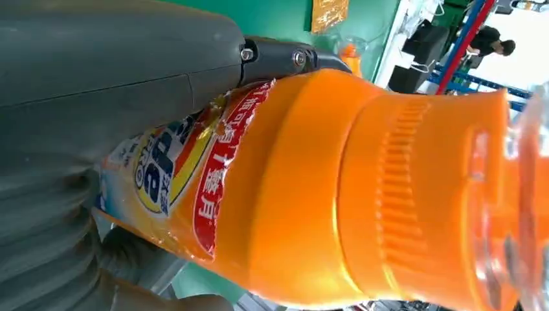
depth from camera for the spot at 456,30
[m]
2.06 m.
